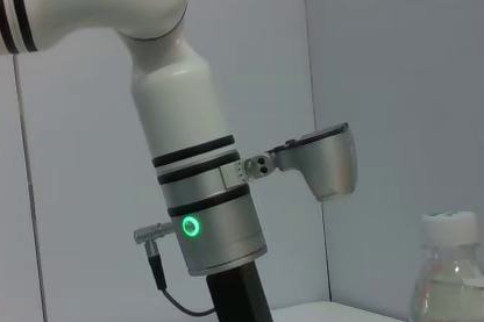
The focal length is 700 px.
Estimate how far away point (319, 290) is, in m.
1.009
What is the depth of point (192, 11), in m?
0.909
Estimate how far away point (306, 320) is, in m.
0.919
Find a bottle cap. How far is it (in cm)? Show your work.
Location: (445, 229)
Edges: (448, 212), (451, 247)
Span in pixels = sqrt((451 - 448)^2 + (247 - 212)^2) = 35 px
True span: about 2.0 cm
Depth = focal length * true span / span in pixels = 700 * 2.0 / 35 = 40.0 cm
